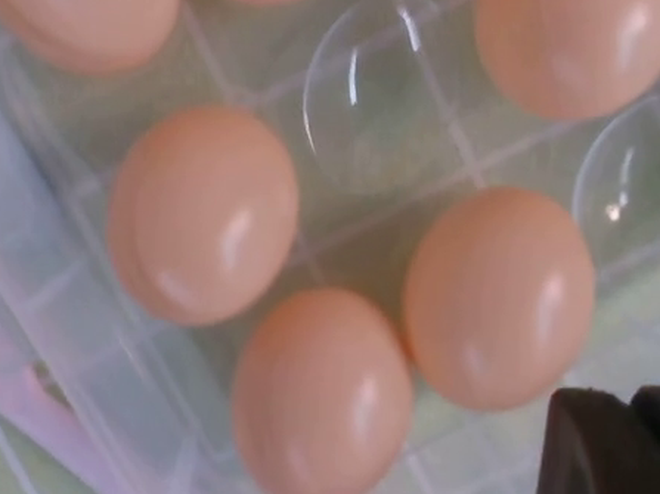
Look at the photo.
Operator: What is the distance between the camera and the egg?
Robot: 0.185 metres
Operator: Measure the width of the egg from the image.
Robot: 0.040 metres
